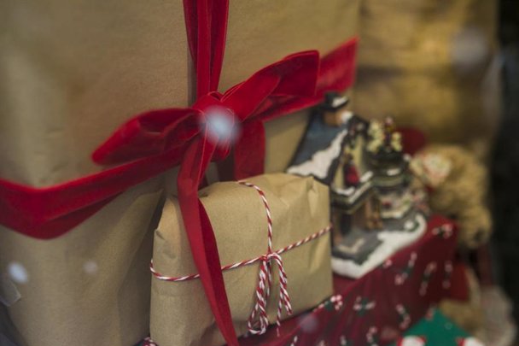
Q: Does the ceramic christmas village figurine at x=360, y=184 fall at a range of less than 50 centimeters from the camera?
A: No
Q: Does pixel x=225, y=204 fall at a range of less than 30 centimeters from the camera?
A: No
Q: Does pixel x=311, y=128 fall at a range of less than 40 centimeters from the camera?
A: No
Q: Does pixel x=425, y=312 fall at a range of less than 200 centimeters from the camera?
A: Yes
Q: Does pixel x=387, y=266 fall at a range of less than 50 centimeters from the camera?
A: No
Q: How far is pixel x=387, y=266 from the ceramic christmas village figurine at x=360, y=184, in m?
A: 0.091
